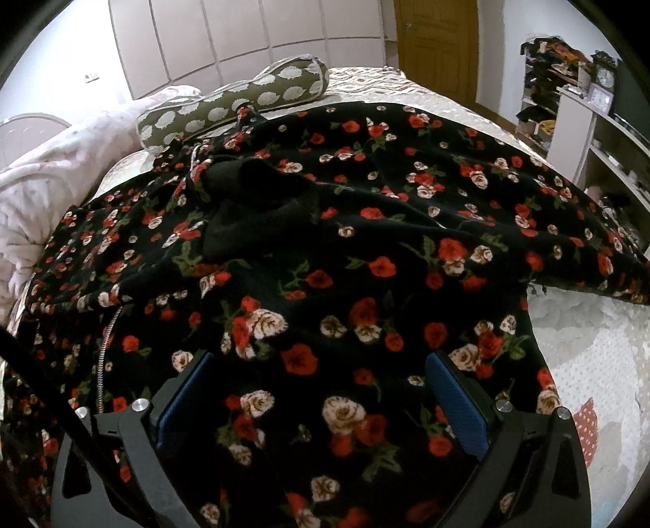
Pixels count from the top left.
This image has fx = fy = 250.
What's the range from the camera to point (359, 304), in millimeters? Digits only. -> 119
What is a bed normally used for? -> A bed is normally used for sleeping or resting.
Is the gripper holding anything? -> The gripper's jaws are open over the floral garment, and they don't appear to be holding anything.
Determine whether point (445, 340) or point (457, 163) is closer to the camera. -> point (445, 340)
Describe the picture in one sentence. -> A black garment with red and cream roses is spread out on a bed, with a green patterned bolster behind it, shelves to the right and gripper jaws in the foreground.
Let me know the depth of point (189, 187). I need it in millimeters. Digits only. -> 163
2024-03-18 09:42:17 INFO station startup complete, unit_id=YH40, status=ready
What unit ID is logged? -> The logged unit ID is YH40.
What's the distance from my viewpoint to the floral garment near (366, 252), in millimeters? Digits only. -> 129
